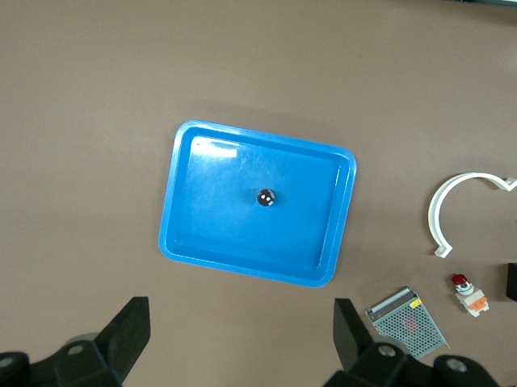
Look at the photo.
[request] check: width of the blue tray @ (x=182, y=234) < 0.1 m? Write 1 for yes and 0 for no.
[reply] 0
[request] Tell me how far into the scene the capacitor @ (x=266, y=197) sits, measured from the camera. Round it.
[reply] roughly 0.55 m
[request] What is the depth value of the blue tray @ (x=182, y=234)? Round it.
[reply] roughly 0.61 m
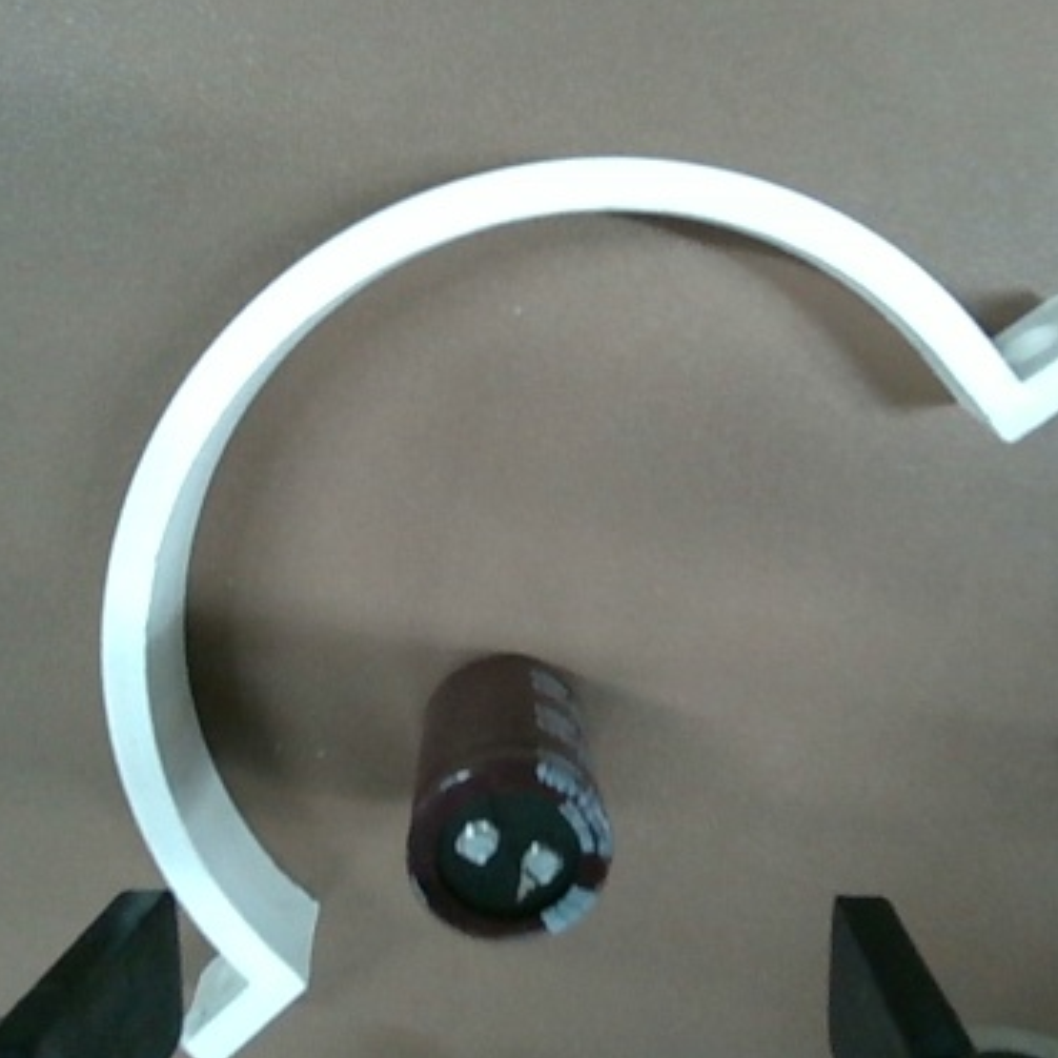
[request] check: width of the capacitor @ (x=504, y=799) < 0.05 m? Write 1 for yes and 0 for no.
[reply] 1
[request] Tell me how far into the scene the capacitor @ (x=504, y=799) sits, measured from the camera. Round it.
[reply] roughly 0.16 m
